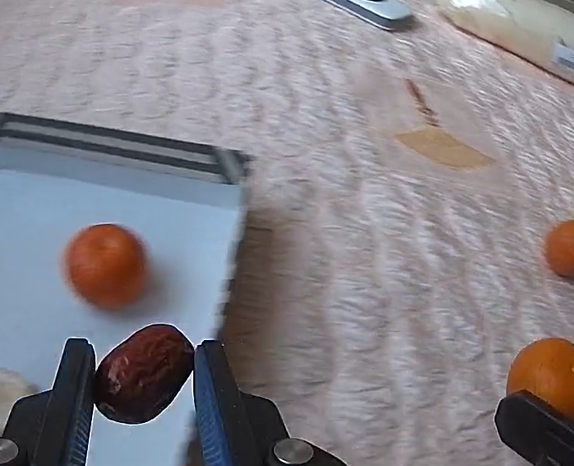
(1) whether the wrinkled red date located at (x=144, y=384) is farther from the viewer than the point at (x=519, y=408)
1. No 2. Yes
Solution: 1
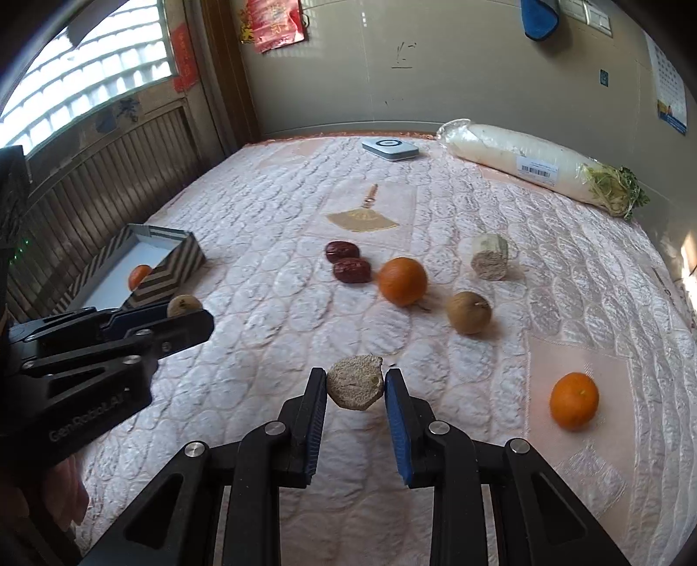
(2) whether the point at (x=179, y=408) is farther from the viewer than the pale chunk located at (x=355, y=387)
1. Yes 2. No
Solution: 1
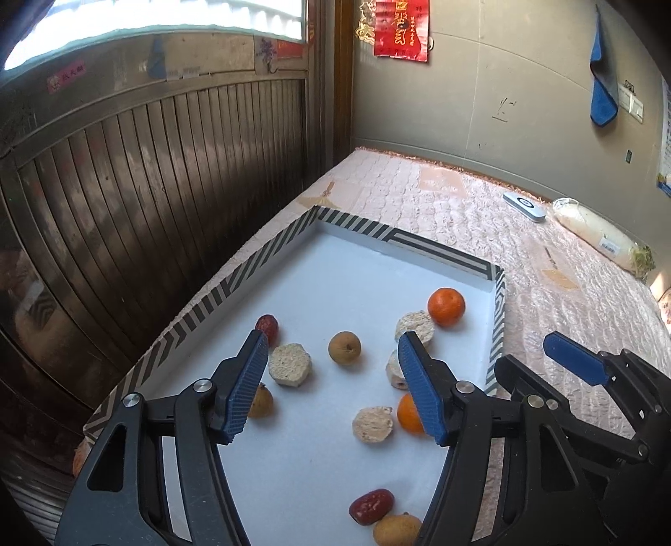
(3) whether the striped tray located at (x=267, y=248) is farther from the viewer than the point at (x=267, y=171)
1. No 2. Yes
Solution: 1
